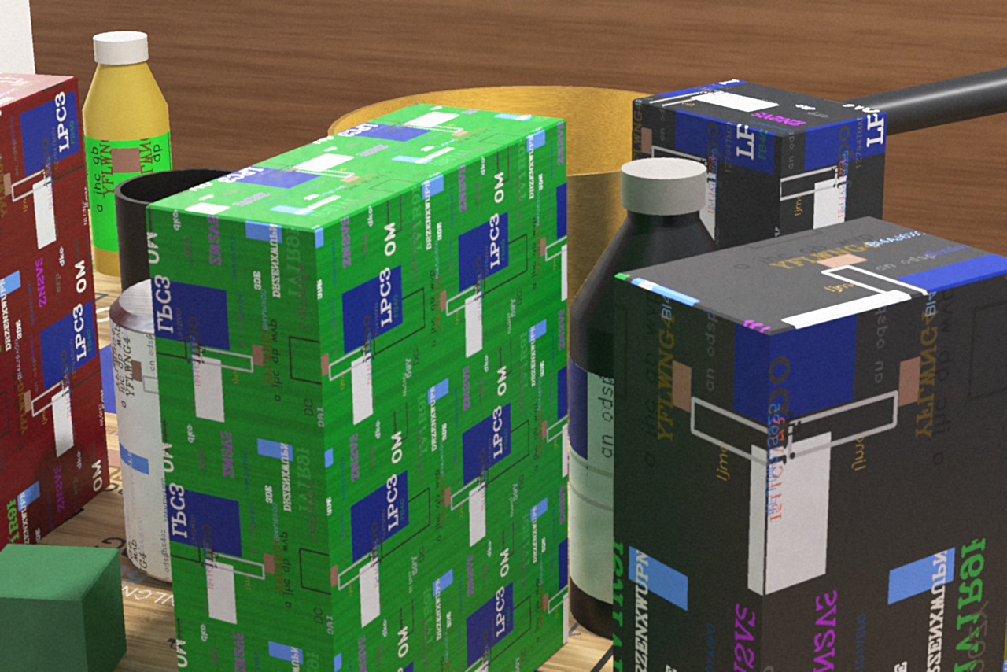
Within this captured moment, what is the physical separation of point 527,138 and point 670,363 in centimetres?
12.8

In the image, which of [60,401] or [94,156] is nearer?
[60,401]

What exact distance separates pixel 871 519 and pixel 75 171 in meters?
0.407

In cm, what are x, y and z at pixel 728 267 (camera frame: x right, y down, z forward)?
(6.5, -2.0, 60.0)

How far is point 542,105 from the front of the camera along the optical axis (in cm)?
114.1

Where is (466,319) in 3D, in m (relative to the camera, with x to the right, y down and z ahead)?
(-0.012, -0.005, 0.663)

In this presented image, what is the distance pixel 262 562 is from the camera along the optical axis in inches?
24.56

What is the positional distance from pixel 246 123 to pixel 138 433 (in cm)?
74.7

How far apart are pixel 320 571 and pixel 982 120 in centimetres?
79.7

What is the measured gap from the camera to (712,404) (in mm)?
571

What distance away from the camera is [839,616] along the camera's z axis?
0.590m

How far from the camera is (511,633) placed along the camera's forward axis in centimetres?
72.4

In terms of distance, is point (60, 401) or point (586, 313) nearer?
point (586, 313)

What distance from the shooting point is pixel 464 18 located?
4.663 ft

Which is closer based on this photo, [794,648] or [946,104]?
[794,648]

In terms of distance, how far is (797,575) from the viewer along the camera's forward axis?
0.575 metres

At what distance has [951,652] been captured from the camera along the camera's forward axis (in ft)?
2.048

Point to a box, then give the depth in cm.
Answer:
(370, 400), 61.8 cm
